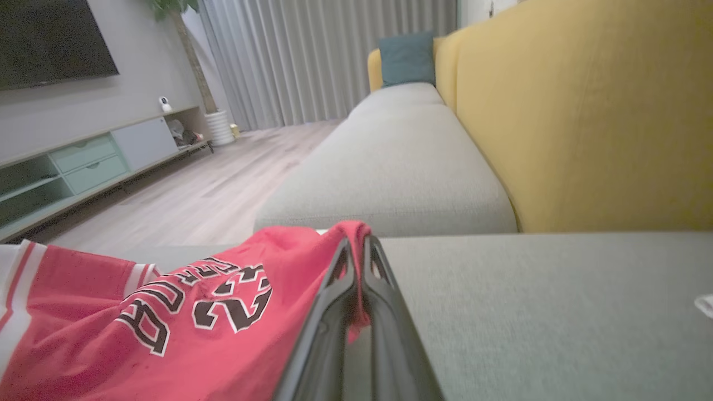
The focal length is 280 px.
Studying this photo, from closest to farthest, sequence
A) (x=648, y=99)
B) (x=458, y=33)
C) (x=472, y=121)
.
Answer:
(x=648, y=99), (x=472, y=121), (x=458, y=33)

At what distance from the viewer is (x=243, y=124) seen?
12.884 feet

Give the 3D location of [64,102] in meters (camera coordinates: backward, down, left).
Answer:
(-1.894, -0.886, 2.145)

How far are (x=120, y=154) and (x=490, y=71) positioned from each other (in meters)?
2.507

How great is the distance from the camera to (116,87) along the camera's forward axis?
89.32 inches

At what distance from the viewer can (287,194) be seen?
0.653 metres

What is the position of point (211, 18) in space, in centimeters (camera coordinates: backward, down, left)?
(-328.2, -252.5, 178.5)

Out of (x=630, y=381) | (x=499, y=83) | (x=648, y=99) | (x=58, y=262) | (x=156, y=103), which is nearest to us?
(x=630, y=381)

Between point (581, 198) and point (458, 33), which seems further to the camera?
point (458, 33)

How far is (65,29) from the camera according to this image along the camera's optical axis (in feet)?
5.942

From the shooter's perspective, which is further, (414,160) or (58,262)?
(414,160)

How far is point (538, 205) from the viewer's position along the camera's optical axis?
47.0cm

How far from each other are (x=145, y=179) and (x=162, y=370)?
2.963m

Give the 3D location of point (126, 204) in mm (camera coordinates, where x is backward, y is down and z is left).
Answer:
(-1943, -140, 1665)

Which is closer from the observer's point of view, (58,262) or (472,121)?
(58,262)

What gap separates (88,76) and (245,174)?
141.9cm

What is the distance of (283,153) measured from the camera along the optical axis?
2.447m

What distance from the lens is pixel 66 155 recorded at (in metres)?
1.685

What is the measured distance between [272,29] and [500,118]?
11.814ft

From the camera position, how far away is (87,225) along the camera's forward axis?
5.638ft

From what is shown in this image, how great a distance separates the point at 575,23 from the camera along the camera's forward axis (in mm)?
350

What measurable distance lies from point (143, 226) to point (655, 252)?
1999 millimetres

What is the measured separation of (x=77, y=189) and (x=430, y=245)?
2420 mm
